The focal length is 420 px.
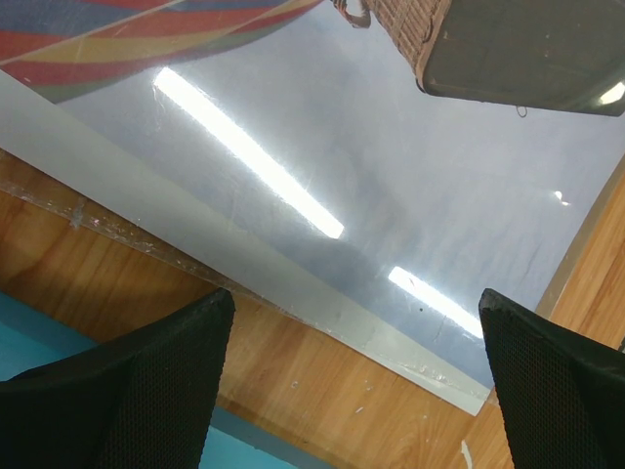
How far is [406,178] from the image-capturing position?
0.174 m

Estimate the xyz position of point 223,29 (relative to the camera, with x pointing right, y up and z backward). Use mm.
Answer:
(-27, 62, -131)

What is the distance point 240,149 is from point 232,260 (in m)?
0.038

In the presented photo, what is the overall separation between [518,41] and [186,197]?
16.2 centimetres

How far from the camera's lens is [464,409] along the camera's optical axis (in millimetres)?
228

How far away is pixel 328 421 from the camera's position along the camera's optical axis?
0.186 meters

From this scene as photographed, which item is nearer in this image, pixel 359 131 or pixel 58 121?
pixel 58 121

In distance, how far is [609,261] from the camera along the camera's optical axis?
0.890 feet

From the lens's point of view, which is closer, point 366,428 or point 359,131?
point 359,131

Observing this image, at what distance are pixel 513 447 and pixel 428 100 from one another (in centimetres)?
12.9

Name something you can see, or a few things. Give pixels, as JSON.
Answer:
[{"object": "clear sheet", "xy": [81, 217]}]

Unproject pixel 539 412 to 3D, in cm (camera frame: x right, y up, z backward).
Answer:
(5.2, -4.1, -9.1)

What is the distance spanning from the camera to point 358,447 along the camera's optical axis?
0.198 meters

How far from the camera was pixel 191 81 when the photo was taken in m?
0.130

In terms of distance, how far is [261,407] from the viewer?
16.9 cm

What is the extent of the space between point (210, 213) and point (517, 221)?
157 mm

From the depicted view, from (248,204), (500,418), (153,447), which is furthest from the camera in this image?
(500,418)

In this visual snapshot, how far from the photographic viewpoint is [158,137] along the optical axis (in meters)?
0.129
